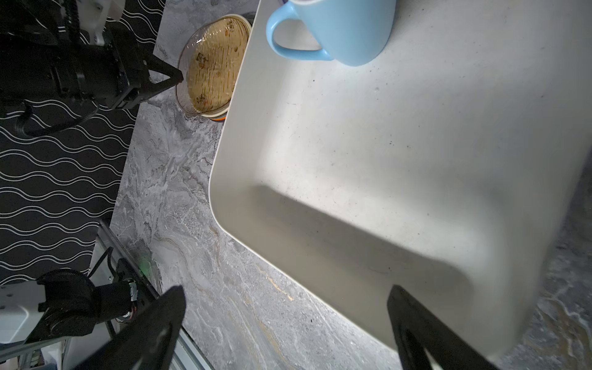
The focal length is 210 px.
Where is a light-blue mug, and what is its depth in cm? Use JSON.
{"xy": [350, 26], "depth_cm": 17.2}
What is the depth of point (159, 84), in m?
0.305
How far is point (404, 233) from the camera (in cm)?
18.9
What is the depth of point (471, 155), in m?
0.169
